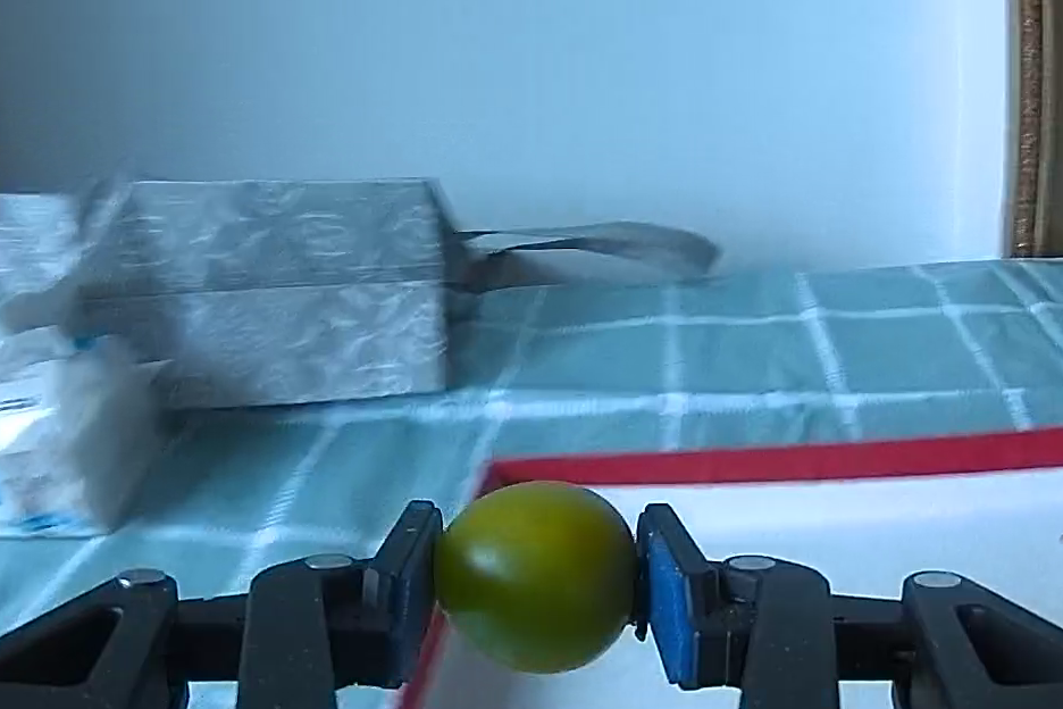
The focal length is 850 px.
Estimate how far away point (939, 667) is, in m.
0.07
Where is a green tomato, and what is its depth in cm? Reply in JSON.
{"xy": [538, 564], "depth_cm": 12.4}
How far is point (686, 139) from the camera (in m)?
0.69
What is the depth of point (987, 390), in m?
0.40
